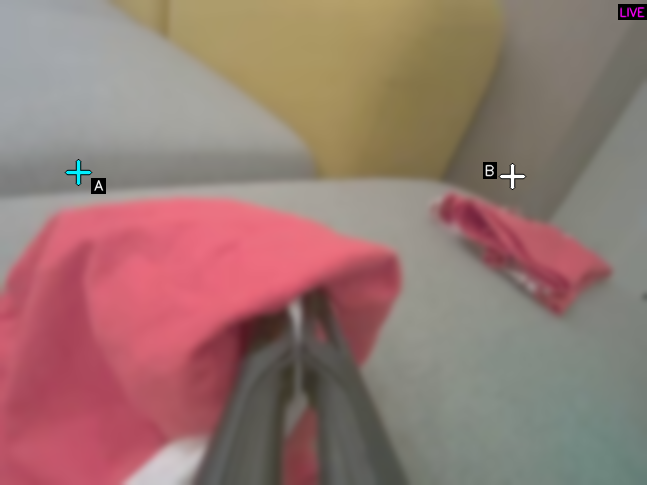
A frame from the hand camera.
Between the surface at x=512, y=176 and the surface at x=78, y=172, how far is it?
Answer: Approximately 0.801 meters.
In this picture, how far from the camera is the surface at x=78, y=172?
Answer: Approximately 0.468 meters.
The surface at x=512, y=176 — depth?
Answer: Approximately 0.825 meters.
